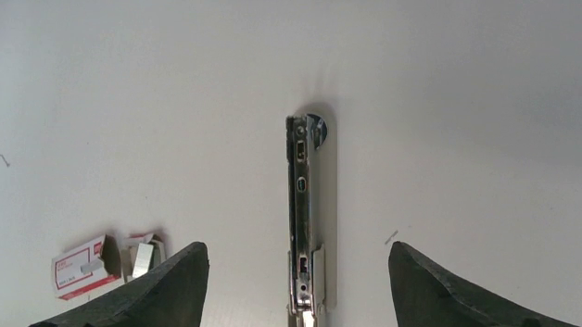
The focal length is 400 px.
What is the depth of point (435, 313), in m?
0.100
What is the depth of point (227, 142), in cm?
32.5
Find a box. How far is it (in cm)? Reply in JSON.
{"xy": [85, 268], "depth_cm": 34.8}
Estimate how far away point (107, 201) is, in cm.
36.4
